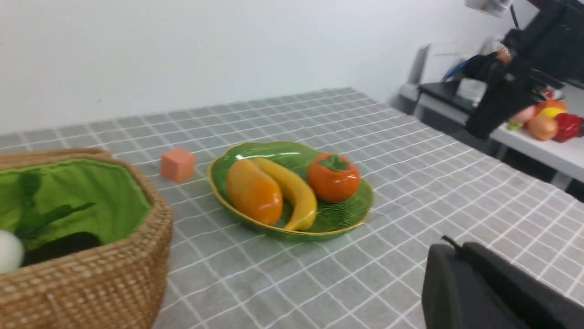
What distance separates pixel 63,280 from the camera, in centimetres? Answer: 29.4 centimetres
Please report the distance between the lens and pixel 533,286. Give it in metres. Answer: 0.092 metres
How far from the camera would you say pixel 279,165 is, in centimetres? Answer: 71.2 centimetres
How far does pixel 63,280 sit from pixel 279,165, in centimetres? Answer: 44.9 centimetres
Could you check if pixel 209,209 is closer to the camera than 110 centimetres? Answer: yes
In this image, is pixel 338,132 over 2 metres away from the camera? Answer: no
